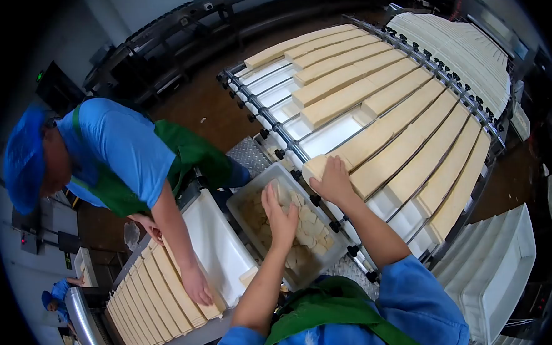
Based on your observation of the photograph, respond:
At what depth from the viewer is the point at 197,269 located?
47.3 cm

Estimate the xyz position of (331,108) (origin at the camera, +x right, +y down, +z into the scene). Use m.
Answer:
(0.190, -0.224, 0.617)

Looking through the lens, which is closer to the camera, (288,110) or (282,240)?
(282,240)

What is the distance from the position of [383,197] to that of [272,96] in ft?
1.87

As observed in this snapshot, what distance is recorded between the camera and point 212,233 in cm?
63.0

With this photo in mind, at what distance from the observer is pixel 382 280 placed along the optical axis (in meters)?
0.30

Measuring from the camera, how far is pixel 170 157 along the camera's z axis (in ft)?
1.55

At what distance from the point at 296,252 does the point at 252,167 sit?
910 mm

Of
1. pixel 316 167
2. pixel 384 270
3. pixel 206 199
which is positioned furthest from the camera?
pixel 206 199

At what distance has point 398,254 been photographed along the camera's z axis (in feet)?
1.00

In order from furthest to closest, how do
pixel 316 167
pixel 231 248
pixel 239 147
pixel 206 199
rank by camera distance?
pixel 239 147 → pixel 206 199 → pixel 231 248 → pixel 316 167

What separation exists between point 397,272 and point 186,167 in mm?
711

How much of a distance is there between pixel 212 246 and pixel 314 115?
1.875ft

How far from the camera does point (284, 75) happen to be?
0.82 metres

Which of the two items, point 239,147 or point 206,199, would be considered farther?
point 239,147

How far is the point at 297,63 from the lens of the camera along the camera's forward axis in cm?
76.2

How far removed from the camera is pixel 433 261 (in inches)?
16.35

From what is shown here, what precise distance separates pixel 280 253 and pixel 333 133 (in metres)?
0.44

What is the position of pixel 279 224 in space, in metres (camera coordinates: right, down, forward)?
(0.007, 0.115, 0.419)

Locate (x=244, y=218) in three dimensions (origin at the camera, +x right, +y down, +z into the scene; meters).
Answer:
(-0.200, 0.291, 1.177)

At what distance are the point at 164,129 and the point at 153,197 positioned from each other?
0.34 metres

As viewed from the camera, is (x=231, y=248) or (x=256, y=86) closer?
(x=231, y=248)

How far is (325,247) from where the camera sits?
3.399 ft
